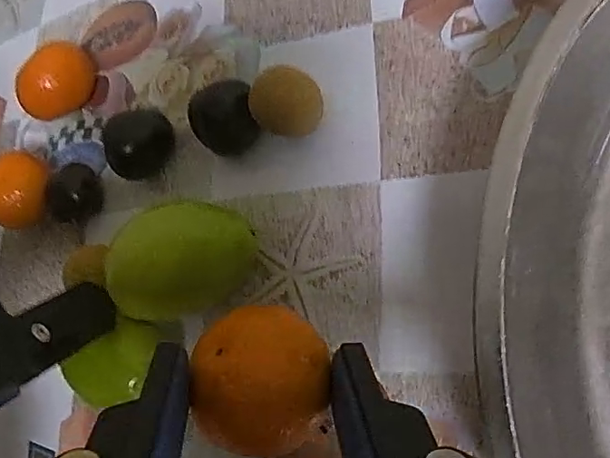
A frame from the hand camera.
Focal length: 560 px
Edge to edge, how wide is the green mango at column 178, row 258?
The green mango at column 178, row 258 is roughly 3.7 centimetres across.
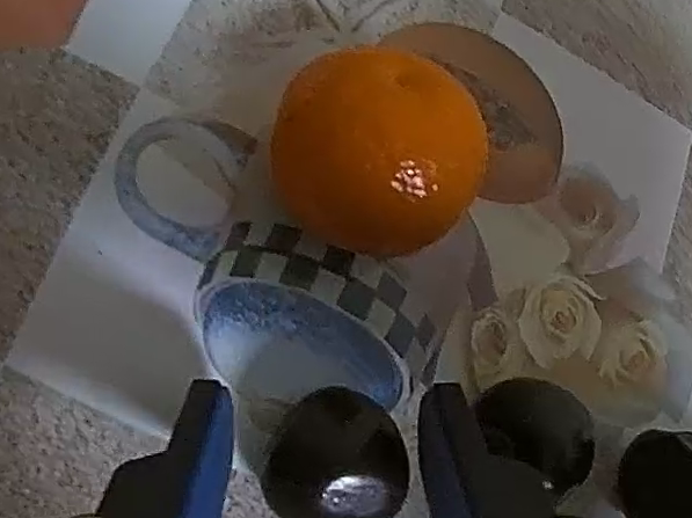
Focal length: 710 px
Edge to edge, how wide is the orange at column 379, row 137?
The orange at column 379, row 137 is roughly 3.9 centimetres across.
